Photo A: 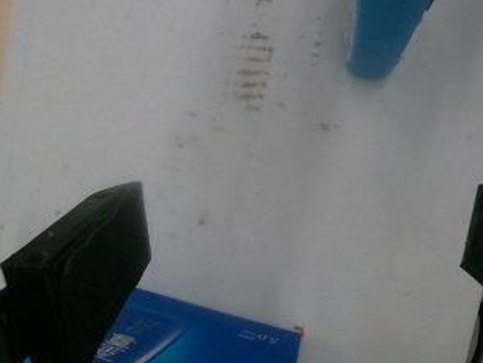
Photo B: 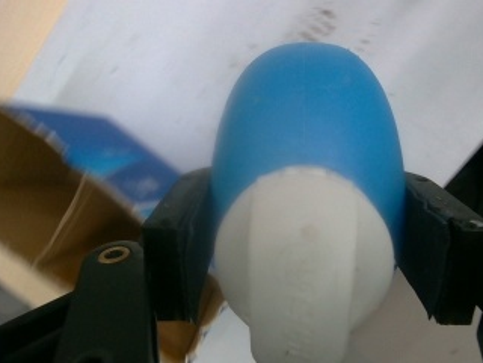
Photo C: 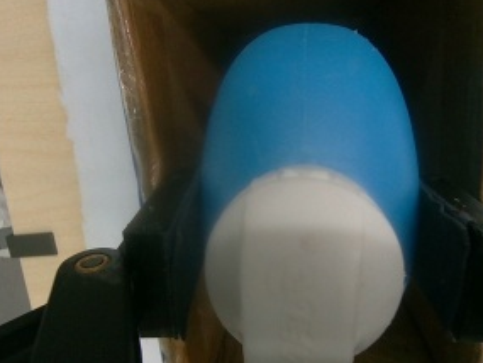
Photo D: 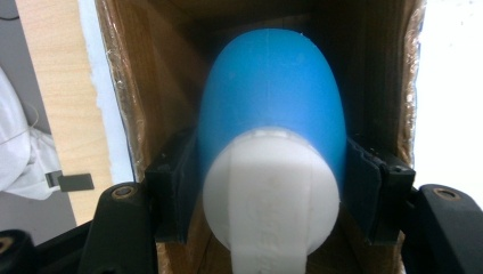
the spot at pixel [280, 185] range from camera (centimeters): 6.3
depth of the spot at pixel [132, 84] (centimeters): 7.6
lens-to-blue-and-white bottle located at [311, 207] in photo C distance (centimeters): 6.4
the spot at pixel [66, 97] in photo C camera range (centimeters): 28.6
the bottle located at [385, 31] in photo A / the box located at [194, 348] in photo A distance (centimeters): 25.8
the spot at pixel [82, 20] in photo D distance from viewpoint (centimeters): 25.0
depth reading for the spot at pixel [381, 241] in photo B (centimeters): 7.0
